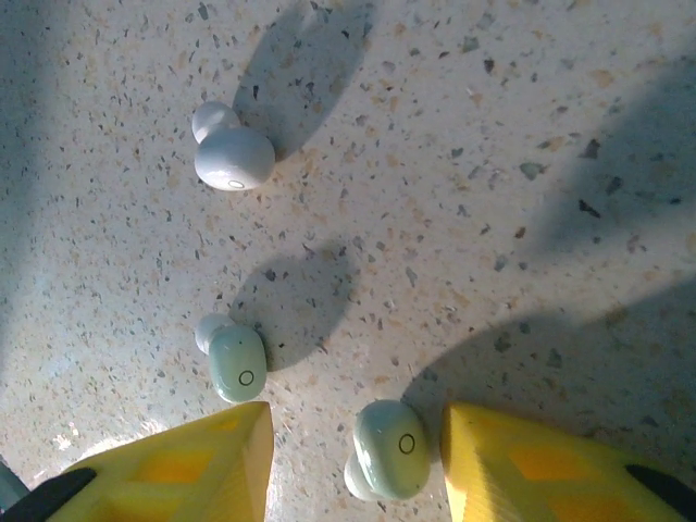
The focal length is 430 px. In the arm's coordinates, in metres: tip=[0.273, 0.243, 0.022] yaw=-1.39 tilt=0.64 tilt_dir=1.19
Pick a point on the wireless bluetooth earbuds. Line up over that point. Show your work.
Wireless bluetooth earbuds: at (392, 446)
Spot straight below the gripper: (357, 422)
Offset right in the picture ≈ 0.008 m
Offset up in the picture ≈ -0.004 m
Picture right, in the arm's axes = (cos(yaw), sin(yaw)) = (cos(-1.39), sin(-1.39)) = (0.180, -0.984)
Picture up, in the arm's axes = (-sin(yaw), cos(yaw)) = (0.984, 0.180)
Move = offset right × picture right + offset up × picture up = 0.008 × (0.180, -0.984) + (-0.004) × (0.984, 0.180) = (-0.002, -0.009) m
Target = tip + move = (0.273, 0.243) + (-0.002, -0.009) = (0.271, 0.234) m
Length of the move = √((-0.002)² + (-0.009)²) = 0.009 m
Lined up before the move (within 0.02 m)? 0.009 < 0.02, so yes
